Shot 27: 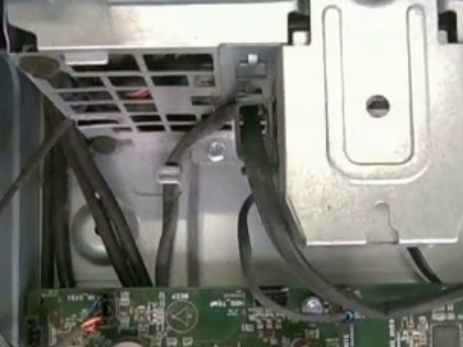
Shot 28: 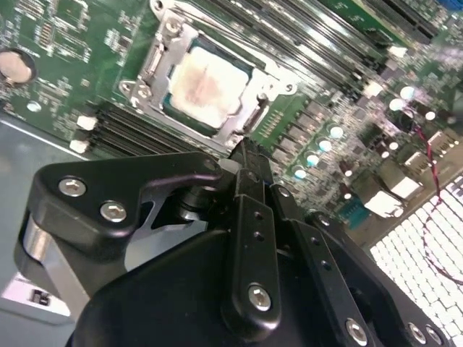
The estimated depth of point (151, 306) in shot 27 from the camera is 9.0in.
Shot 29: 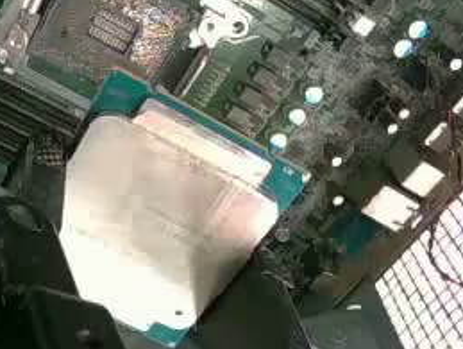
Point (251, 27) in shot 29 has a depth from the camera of 12.7in.
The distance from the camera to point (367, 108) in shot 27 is 6.5in.
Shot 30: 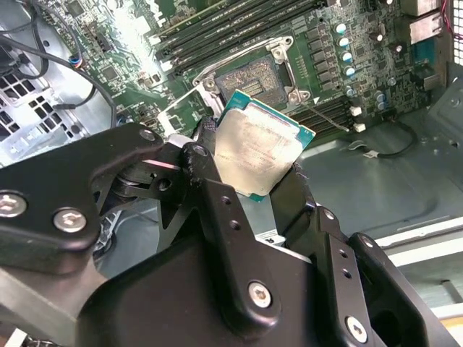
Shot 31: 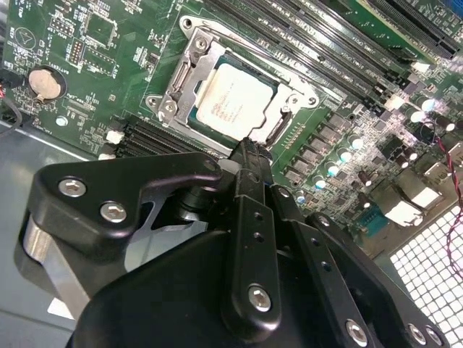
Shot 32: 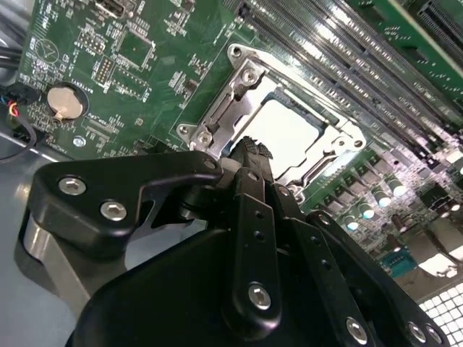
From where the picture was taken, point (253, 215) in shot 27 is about 9.8in away.
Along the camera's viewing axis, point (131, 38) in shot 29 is 12.4in out.
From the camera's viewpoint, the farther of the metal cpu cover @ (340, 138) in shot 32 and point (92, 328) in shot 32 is the metal cpu cover @ (340, 138) in shot 32.
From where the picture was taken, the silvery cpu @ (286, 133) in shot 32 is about 6.6in away.
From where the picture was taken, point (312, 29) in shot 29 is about 12.9in away.
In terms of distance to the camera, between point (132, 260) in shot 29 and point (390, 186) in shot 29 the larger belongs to point (390, 186) in shot 29.
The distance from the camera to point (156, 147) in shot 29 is 5.6in.
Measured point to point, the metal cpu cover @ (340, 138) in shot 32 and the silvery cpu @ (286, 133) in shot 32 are 1.3in apart.
